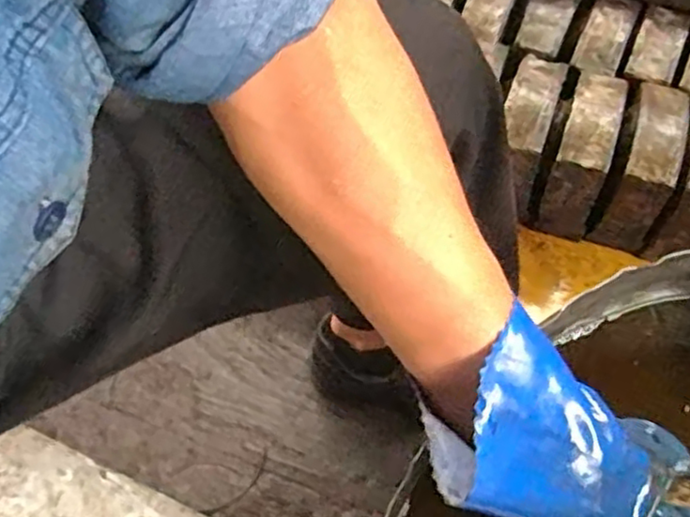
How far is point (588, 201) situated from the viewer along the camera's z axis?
0.86m

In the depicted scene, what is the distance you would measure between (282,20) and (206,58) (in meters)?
0.03

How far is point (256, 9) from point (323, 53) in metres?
0.03

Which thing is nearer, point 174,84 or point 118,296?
point 174,84

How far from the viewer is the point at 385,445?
0.79 metres

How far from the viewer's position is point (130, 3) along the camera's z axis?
0.839 feet

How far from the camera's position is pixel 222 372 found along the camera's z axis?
86.0 centimetres

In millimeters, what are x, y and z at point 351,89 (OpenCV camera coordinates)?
(3, -73, 296)

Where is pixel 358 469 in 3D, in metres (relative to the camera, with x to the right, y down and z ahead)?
(0.016, 0.241, 0.778)

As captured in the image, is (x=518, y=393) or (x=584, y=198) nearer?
(x=518, y=393)

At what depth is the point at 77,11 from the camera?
0.26 metres

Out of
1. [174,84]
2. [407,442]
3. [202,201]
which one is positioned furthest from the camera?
[407,442]

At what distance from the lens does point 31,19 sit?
247mm

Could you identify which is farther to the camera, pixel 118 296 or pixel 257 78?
pixel 118 296

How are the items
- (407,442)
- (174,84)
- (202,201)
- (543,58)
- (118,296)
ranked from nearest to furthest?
1. (174,84)
2. (202,201)
3. (118,296)
4. (407,442)
5. (543,58)

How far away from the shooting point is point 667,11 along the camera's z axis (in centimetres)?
90.9

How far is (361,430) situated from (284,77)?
57.6 centimetres

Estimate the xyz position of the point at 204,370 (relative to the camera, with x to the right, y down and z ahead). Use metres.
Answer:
(-0.173, 0.139, 0.864)

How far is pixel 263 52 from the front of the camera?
0.929ft

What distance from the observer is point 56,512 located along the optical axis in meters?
0.78

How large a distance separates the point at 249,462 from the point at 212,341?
16.6 centimetres

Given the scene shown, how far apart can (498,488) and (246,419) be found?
567mm

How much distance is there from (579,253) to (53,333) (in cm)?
71.3
